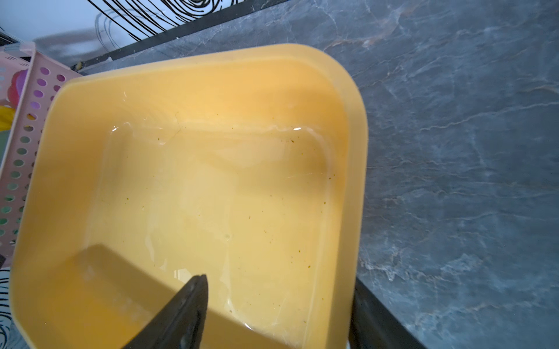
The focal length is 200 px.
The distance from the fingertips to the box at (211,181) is 128 millimeters.
